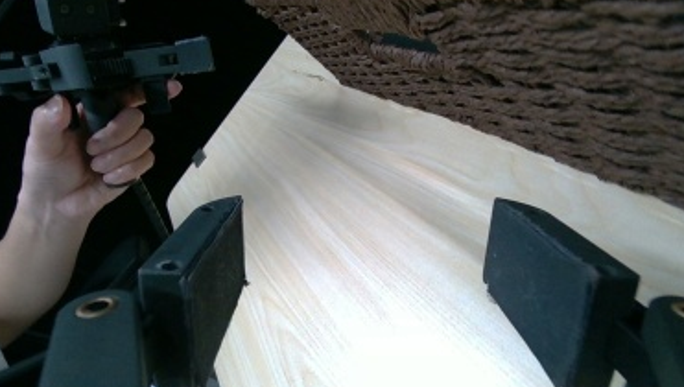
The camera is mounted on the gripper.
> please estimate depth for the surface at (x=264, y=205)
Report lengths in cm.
I'd say 39.2 centimetres.
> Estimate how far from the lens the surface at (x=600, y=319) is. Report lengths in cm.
Around 6.8 centimetres.
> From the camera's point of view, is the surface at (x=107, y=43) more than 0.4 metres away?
No.
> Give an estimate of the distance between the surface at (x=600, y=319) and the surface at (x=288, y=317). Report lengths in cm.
My estimate is 24.4 centimetres.
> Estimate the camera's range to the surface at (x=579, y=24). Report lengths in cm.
Approximately 11.4 centimetres.
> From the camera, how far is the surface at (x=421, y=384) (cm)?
20.0 centimetres.
